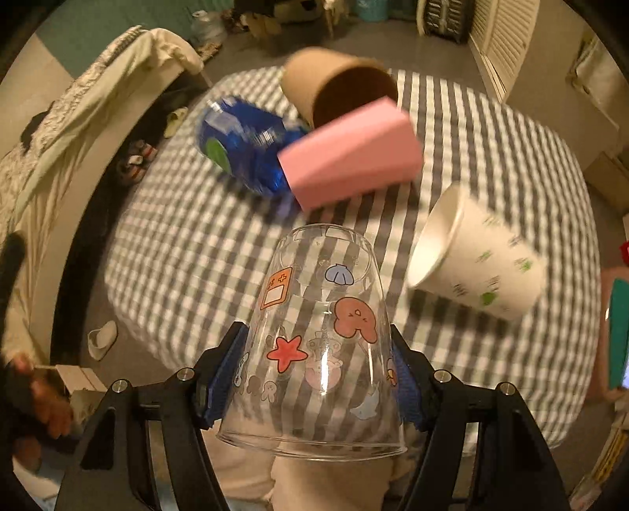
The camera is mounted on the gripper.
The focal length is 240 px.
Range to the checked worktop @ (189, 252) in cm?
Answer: 20.5 cm
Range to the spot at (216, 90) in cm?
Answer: 28.7 cm
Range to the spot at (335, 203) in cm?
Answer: 19.2 cm
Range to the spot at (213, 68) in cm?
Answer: 126.4 cm
